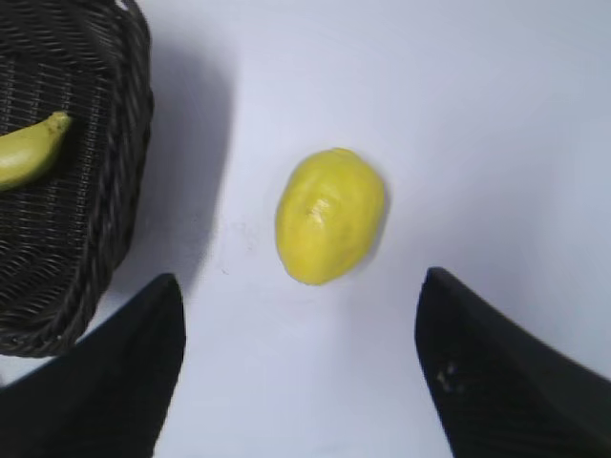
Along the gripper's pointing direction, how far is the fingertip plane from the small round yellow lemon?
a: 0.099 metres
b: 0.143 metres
b
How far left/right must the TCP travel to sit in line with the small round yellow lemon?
right 0.018 metres
